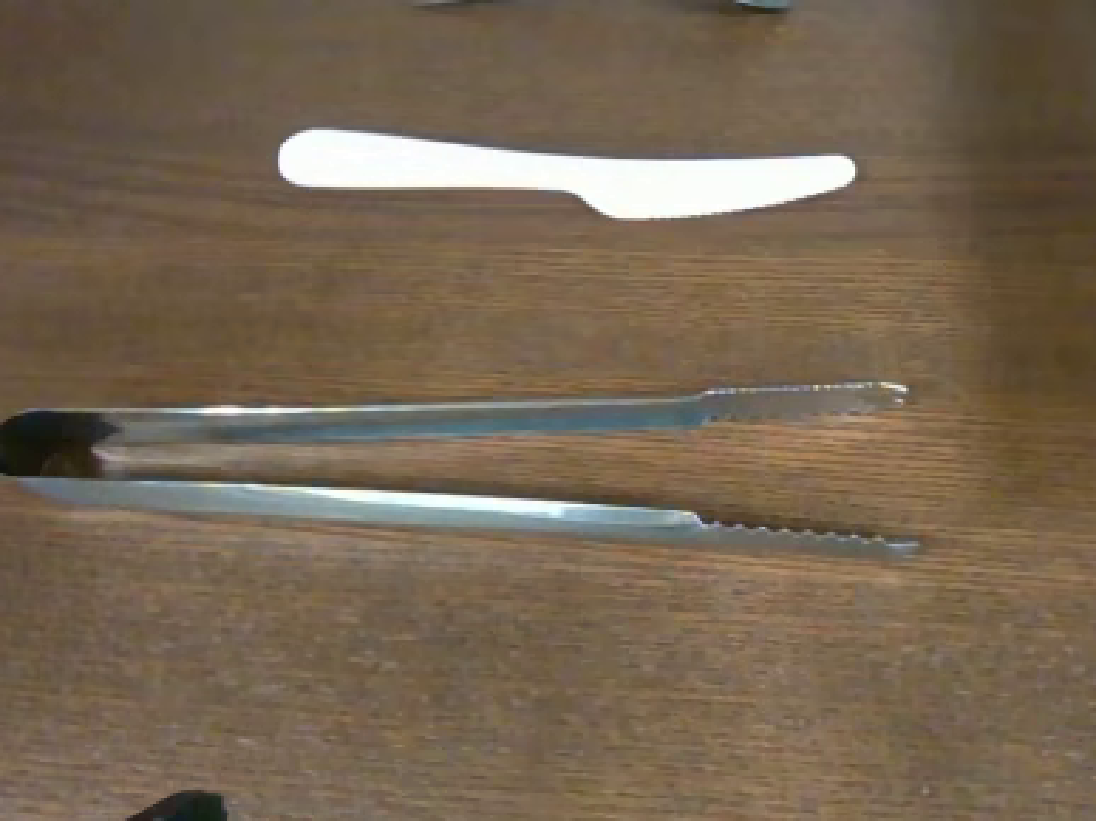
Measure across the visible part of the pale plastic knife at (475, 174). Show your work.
Actual size ≈ 16.9 cm
Edge pixels: (278, 164), (818, 192)
Size in the image = √((818 - 278)² + (192 - 164)²) = 541 px
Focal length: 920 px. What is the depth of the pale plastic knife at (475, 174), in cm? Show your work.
Depth = focal length × actual size / size in the image = 920 × 16.9 / 541 = 28.7 cm
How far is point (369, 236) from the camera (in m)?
0.270
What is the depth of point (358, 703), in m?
0.206
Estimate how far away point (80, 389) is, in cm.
25.5
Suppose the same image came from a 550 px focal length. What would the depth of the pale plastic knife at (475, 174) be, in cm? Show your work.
Depth = focal length × actual size / size in the image = 550 × 16.9 / 541 = 17.2 cm
